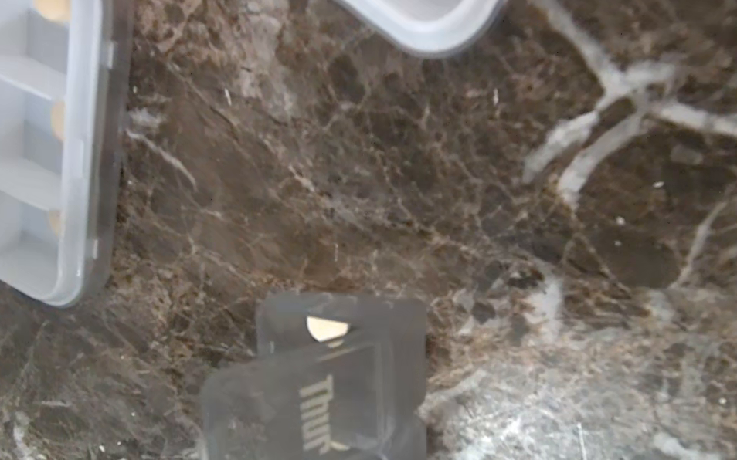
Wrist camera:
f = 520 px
The z-distance from the camera to the spot at (447, 353) is 13 cm.
Checking the spot at (130, 282) against the spot at (327, 198), the one with less depth is the spot at (327, 198).
In this image, the depth of the spot at (202, 72) is roughly 14 cm.
